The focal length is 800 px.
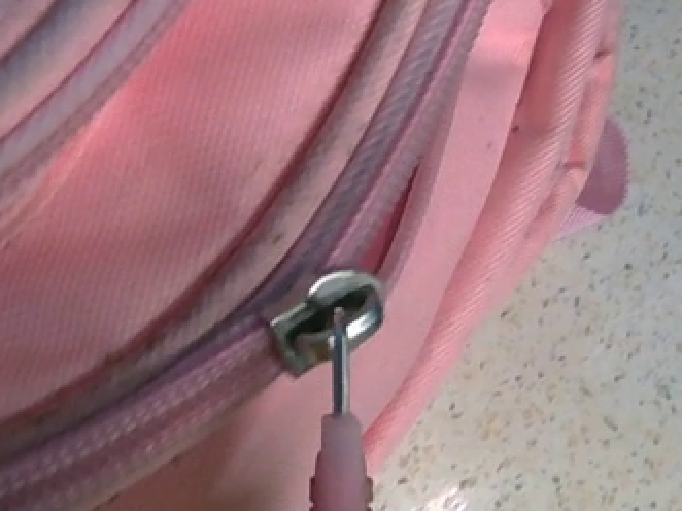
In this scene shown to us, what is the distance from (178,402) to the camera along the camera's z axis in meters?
0.084

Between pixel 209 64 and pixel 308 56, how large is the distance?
0.034ft

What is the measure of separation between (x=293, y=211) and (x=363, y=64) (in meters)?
0.018

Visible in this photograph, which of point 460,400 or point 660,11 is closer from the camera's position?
point 460,400

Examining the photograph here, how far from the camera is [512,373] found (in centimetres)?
24.2

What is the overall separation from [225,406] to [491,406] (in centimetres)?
16.4

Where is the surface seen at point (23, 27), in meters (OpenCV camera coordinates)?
(-0.029, -0.021, 0.074)

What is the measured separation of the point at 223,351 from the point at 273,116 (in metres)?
0.025

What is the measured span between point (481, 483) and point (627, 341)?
7.3cm

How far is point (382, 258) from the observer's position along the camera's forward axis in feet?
0.298

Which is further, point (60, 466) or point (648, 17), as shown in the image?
point (648, 17)

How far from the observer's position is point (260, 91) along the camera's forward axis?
0.085m

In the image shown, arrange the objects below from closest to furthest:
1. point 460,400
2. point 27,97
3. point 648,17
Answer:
point 27,97 → point 460,400 → point 648,17

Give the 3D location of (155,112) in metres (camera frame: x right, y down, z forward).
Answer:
(-0.019, -0.015, 0.083)

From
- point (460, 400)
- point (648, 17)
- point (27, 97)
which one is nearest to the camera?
point (27, 97)

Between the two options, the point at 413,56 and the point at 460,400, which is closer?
the point at 413,56

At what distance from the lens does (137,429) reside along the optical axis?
0.274ft

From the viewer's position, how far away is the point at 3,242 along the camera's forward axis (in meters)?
0.079

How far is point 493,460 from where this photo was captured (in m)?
0.234

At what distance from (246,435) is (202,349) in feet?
0.049

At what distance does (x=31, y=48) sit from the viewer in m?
0.074

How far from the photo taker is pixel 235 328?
8.5 centimetres

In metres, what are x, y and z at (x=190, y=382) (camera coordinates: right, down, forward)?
(-0.016, 0.013, 0.084)
